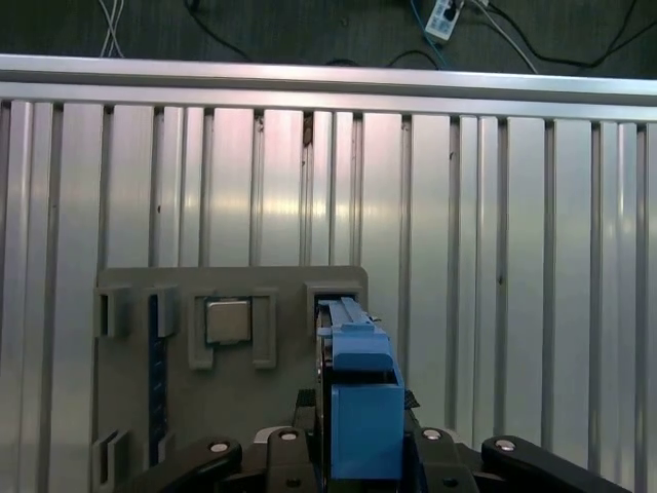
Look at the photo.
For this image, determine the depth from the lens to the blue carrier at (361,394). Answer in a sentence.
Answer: The depth is 4.5 inches.
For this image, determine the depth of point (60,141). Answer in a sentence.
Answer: The depth is 12.8 inches.
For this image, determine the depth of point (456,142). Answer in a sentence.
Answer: The depth is 13.3 inches.
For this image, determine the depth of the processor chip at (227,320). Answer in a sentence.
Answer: The depth is 12.0 inches.
